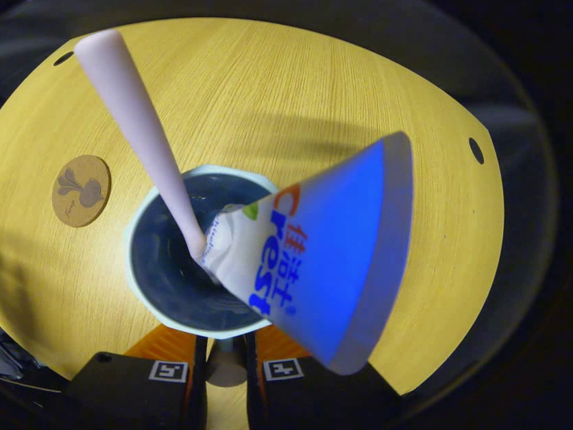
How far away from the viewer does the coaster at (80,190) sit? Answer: Somewhere near 15.0 cm.
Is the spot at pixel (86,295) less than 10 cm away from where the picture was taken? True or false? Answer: false
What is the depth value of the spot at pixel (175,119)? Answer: That's 18.5 cm.
